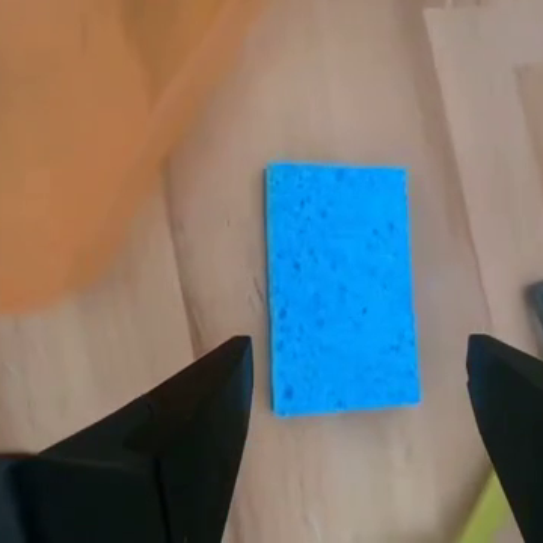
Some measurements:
In real life, the blue sponge is about four inches long.
The blue sponge has a depth from the camera of eight inches.
